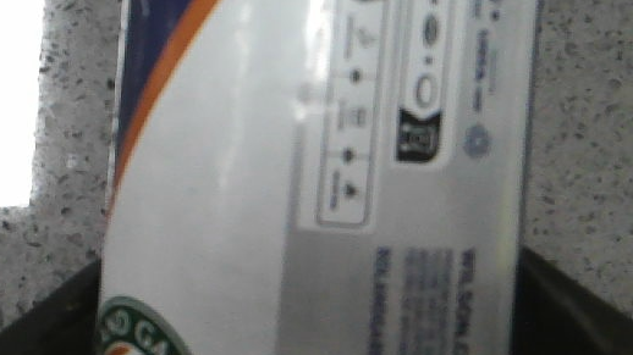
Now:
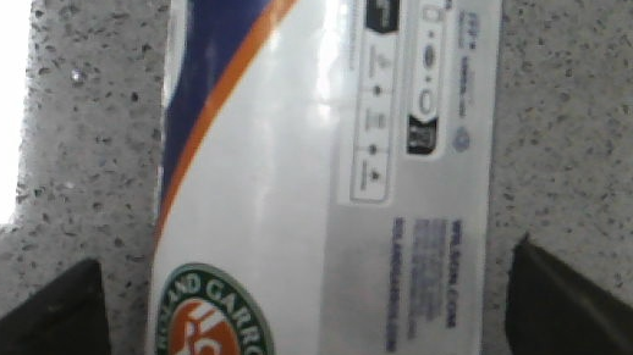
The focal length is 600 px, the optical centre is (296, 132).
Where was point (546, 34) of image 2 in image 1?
[595, 11]
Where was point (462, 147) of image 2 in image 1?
[478, 151]
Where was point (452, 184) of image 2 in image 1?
[463, 201]
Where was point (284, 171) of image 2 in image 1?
[232, 182]
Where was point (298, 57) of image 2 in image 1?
[254, 31]
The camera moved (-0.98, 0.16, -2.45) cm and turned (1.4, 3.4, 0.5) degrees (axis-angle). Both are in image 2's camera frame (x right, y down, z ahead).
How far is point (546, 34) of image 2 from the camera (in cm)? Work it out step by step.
Same point in image 1: (595, 11)
Lens distortion: small
With the camera's turn undone = (595, 11) rotated by (-1.4, -3.4, -0.5) degrees = (550, 27)
Parallax in y = 27 - 34 = -7 px, too small to triangulate
Estimated depth ≈ 19.0 cm
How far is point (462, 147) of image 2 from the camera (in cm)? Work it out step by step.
Same point in image 1: (478, 151)
Lens distortion: small
With the camera's turn undone = (478, 151) rotated by (-1.4, -3.4, -0.5) degrees = (440, 164)
Parallax in x = 440 - 462 = -22 px
Pixels from centre = 440 - 296 = 144 px
Depth = (focal length × move right - pixels from centre × move ahead) / parallax = (600 × (-0.98) - 144 × (-2.45)) / (-22) = (-588 - (-352.8)) / (-22) = -235.2 / (-22) = 10.7 cm
